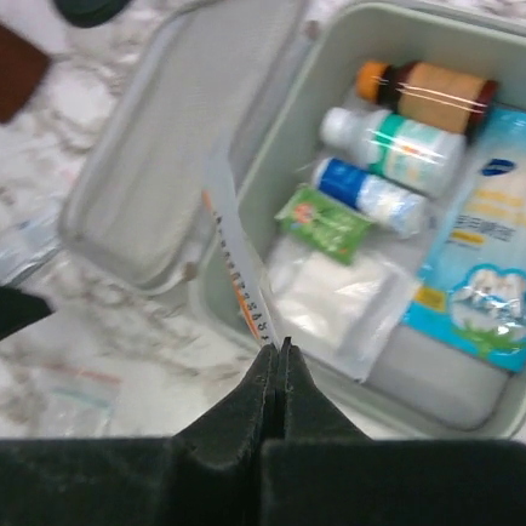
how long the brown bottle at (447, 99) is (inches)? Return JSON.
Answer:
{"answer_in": 4.0}
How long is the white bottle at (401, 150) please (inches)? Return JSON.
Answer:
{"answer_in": 4.1}
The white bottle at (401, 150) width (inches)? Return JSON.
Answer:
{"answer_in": 1.7}
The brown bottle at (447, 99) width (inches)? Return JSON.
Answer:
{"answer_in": 1.6}
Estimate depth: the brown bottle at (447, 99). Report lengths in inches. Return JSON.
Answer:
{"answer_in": 12.9}
